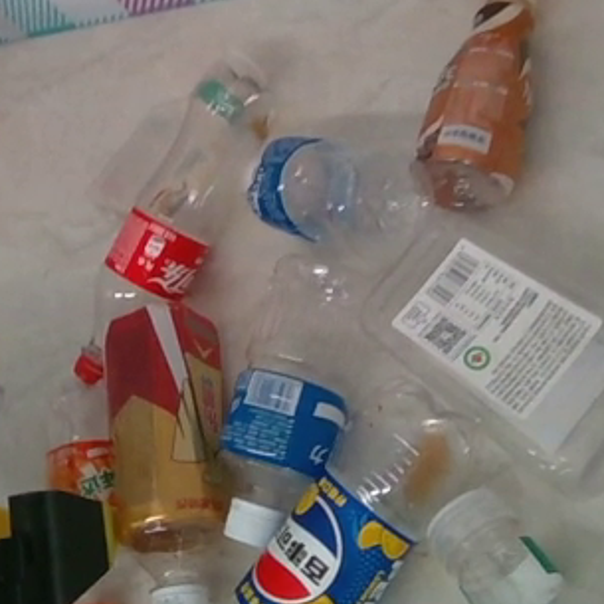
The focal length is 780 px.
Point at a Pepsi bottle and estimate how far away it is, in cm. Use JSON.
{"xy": [335, 553], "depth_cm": 36.1}
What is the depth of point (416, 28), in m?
0.572
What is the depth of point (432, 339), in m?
0.393
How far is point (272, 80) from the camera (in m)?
0.633
